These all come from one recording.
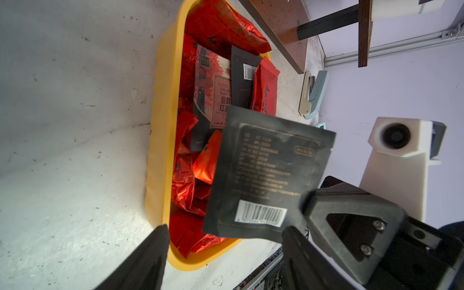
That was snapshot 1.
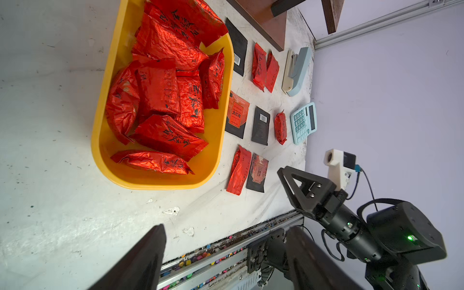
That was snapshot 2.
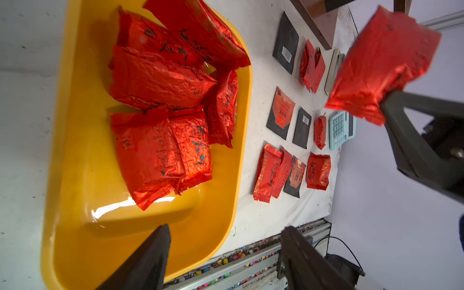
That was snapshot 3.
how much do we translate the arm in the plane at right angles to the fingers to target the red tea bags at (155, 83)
2.6 inches to the left, 2.6 inches up

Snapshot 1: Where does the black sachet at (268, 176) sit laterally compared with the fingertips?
1.1 inches to the right

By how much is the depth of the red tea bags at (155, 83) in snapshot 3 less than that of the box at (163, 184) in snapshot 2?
2.1 inches

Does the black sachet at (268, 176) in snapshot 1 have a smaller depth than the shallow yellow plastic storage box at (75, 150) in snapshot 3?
yep

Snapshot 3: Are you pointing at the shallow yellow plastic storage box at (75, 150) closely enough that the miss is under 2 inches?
nope

